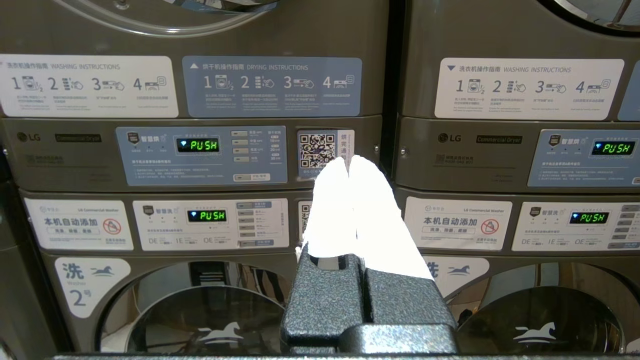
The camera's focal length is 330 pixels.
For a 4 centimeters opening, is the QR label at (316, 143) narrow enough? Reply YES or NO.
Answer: NO
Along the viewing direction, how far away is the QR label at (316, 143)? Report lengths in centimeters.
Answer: 57.7 centimeters.
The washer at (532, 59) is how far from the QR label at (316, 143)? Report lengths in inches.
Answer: roughly 14.5 inches
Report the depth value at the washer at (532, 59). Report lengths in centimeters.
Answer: I'd estimate 51.1 centimeters.
